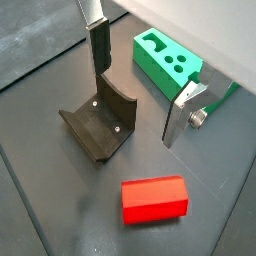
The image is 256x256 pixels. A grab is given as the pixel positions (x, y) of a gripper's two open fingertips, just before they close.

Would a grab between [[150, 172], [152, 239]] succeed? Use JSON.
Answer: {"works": true}

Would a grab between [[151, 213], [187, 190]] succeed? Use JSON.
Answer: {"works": false, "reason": "finger_hits_object"}

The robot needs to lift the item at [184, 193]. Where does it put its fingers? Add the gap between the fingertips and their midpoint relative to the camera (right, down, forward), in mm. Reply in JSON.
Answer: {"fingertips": [[148, 177], [156, 231]], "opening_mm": 67, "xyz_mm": [45, 95, 261]}

